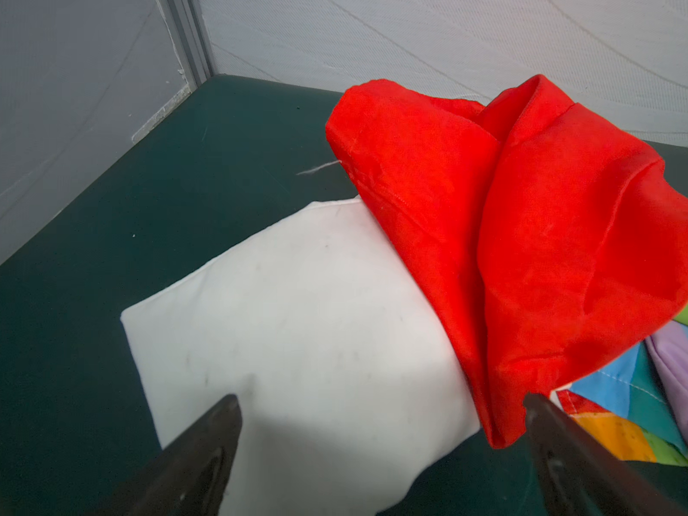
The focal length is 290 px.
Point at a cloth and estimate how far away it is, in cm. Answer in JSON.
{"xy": [554, 250], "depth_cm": 12.3}
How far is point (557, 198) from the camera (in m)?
0.132
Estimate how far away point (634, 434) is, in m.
0.162
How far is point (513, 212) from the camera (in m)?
0.130
